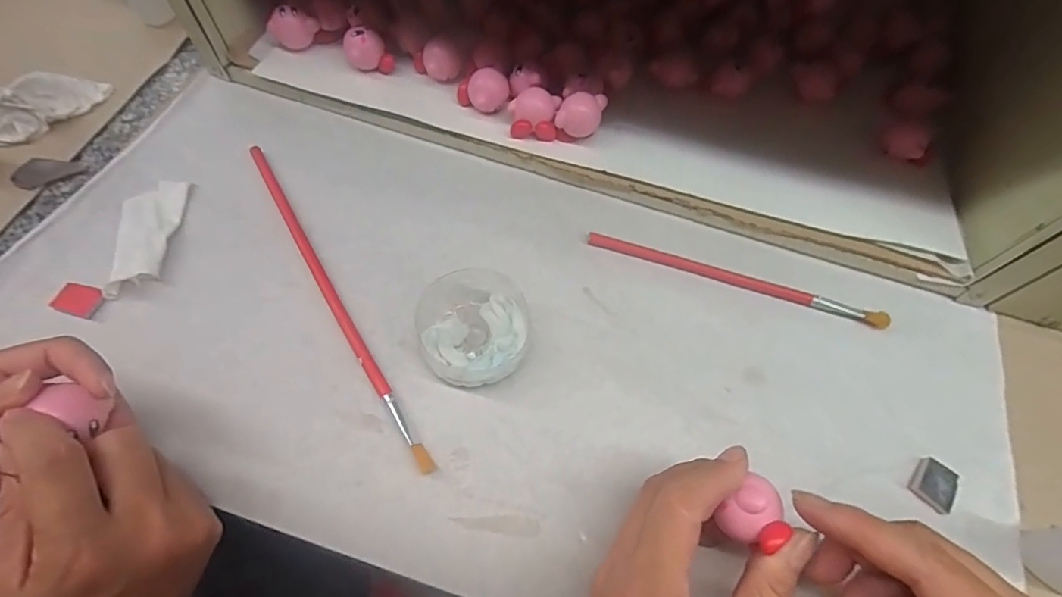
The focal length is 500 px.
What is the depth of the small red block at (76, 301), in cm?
29.4
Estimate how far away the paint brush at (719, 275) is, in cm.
33.2
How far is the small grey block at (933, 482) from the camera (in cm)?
27.6
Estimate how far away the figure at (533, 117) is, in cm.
35.7
